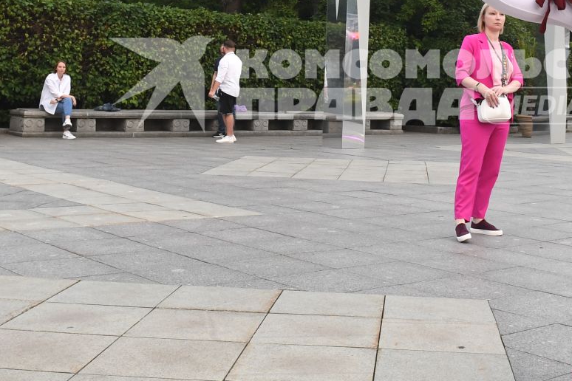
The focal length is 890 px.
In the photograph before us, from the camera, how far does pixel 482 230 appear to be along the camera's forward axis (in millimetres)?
7058

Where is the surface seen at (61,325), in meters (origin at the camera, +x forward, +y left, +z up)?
(4.29, 1.01, -0.60)

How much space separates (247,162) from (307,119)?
6833 millimetres

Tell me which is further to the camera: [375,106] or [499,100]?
[375,106]

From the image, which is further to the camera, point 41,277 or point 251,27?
point 251,27

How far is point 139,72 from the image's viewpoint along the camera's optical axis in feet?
57.8

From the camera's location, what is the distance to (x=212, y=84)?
16761mm

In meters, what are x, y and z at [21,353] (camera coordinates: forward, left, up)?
(3.87, 1.06, -0.65)

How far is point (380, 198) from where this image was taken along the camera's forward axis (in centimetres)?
923

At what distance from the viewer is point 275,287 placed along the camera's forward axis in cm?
509

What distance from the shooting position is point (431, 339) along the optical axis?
161 inches

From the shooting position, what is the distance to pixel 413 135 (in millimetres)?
20552

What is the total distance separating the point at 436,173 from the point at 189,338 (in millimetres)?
8216

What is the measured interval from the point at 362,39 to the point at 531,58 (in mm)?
8531

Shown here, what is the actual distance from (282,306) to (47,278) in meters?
1.48

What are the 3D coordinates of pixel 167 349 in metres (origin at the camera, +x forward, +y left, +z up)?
(3.91, 0.48, -0.66)

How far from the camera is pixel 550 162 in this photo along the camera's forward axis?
14.1 metres

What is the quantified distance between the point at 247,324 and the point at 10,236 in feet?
9.64

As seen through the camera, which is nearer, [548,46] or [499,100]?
[499,100]

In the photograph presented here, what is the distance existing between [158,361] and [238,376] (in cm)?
38

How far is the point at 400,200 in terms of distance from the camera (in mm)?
9086

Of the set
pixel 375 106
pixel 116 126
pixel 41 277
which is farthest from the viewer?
pixel 375 106

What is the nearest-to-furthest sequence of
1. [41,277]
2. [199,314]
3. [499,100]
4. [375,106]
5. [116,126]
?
[199,314], [41,277], [499,100], [116,126], [375,106]
